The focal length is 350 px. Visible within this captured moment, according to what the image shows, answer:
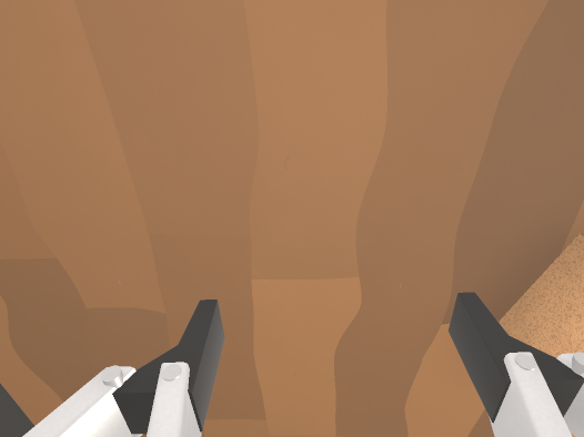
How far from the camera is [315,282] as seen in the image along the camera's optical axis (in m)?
0.188

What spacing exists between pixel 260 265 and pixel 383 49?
0.116m

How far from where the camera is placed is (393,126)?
0.139m

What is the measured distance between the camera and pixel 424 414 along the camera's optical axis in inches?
10.03

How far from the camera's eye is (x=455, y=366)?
0.730ft

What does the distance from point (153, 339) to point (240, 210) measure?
0.115 meters

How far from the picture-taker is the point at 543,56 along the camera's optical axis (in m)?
0.121

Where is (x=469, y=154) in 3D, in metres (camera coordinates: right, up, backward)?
(0.075, 0.027, -0.143)

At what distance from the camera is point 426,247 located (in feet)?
0.562

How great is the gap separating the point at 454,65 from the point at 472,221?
0.239 feet

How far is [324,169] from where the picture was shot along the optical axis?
0.151 meters

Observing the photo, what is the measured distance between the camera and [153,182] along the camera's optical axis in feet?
0.524

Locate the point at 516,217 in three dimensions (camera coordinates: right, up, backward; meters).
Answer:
(0.105, 0.000, -0.159)

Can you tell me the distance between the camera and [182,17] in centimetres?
12.2

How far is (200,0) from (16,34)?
0.228 ft

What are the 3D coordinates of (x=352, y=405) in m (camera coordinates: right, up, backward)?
(0.044, -0.133, -0.253)
